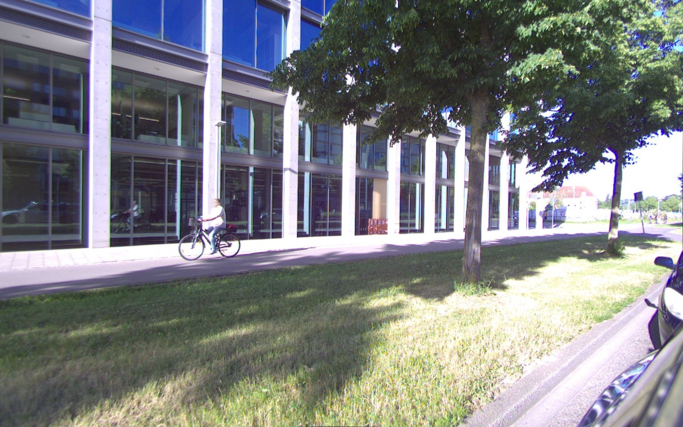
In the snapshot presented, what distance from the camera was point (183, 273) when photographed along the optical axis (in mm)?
7943

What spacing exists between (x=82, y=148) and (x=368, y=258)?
11034mm

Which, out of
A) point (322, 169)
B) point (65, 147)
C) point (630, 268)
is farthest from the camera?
point (322, 169)

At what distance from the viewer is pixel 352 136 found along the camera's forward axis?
18794mm

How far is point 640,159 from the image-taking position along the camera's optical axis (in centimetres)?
1250

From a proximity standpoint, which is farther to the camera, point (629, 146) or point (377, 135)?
point (629, 146)

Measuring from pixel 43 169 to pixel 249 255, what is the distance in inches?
317

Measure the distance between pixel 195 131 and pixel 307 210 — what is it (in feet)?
27.1

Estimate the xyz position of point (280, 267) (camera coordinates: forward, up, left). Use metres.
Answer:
(8.99, -1.43, 1.45)

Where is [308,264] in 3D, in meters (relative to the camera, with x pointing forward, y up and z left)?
(9.55, -1.44, 0.77)

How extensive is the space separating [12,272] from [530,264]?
487 inches

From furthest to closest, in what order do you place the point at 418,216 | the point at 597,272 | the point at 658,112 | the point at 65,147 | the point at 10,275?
the point at 418,216 → the point at 65,147 → the point at 658,112 → the point at 597,272 → the point at 10,275

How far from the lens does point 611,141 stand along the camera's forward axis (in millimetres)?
15217

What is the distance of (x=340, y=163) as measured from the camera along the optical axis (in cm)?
2088

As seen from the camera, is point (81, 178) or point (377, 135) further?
point (81, 178)

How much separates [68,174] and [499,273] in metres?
14.4

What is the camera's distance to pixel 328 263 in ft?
32.3

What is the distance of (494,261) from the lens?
1020 cm

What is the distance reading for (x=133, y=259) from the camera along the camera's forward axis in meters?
9.60

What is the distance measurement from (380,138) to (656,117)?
999cm

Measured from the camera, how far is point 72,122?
12.7 meters

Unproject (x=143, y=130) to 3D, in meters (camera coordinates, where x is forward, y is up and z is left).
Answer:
(25.46, 5.50, 13.93)

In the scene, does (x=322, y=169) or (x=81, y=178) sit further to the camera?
(x=322, y=169)
